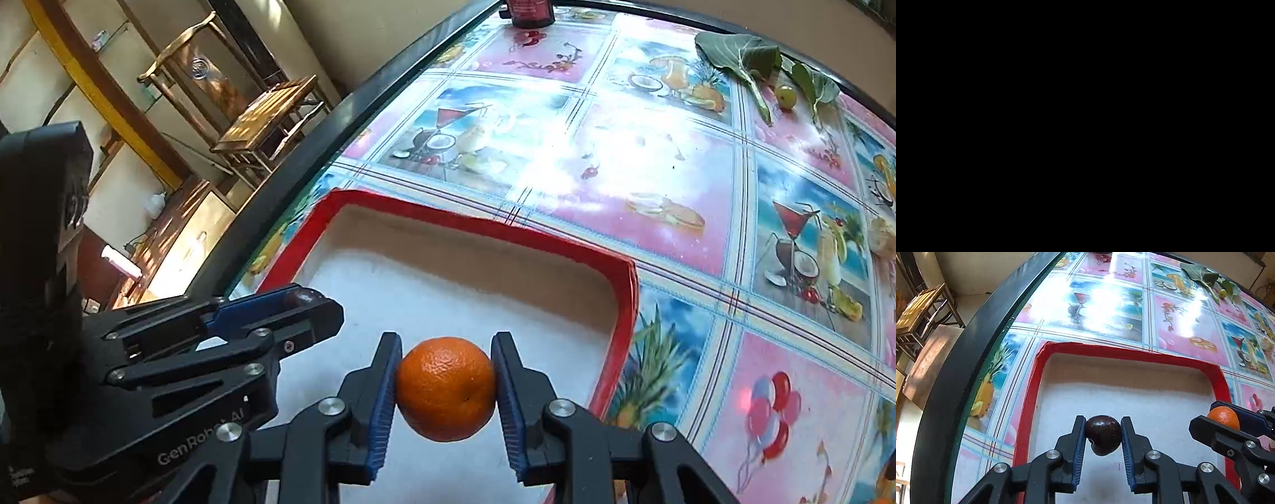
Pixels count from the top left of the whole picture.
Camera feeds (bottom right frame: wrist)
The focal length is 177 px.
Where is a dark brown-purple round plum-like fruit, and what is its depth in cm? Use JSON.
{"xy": [1103, 435], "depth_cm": 10.6}
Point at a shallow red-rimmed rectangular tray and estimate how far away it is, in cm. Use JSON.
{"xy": [1134, 354], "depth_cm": 17.1}
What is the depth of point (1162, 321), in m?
0.24
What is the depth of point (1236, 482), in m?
0.12
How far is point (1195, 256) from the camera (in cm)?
86.3
